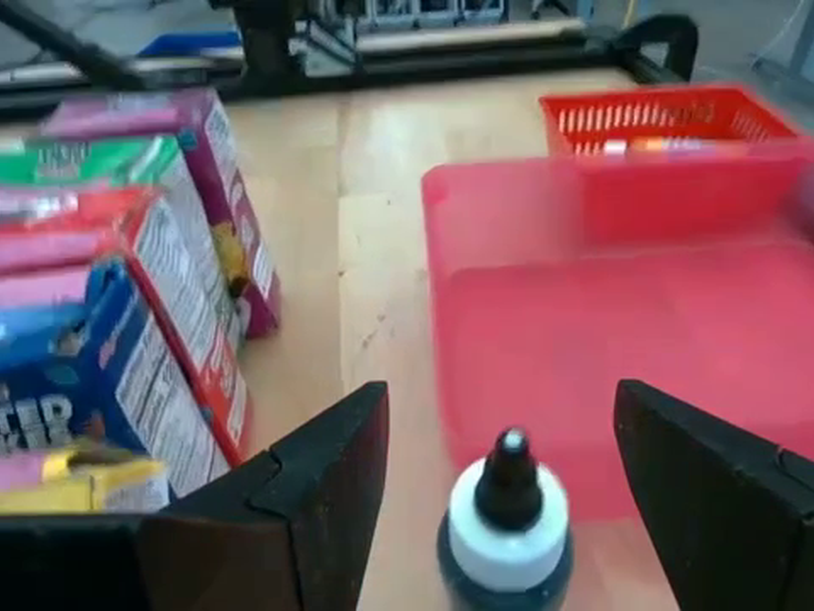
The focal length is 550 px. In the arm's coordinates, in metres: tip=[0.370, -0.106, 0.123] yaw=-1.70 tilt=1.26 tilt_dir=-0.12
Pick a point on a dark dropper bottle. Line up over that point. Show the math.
Dark dropper bottle: at (507, 525)
Where the gripper would land: (497, 458)
Gap right in the image ≈ 0.002 m
Gap up in the image ≈ -0.012 m
Image right, in the arm's axes = (cos(yaw), sin(yaw)) = (cos(-1.70), sin(-1.70)) = (-0.129, -0.992)
Image up, in the arm's axes = (-sin(yaw), cos(yaw)) = (0.992, -0.129)
Move = gap right × image right + gap up × image up = 0.002 × (-0.129, -0.992) + (-0.012) × (0.992, -0.129) = (-0.012, 0.000) m
Goal = tip + move = (0.370, -0.106) + (-0.012, 0.000) = (0.358, -0.106) m
Length of the move = √((-0.012)² + 0.000²) = 0.012 m
Lined up before moving (within 0.02 m)? 0.012 < 0.02, so yes
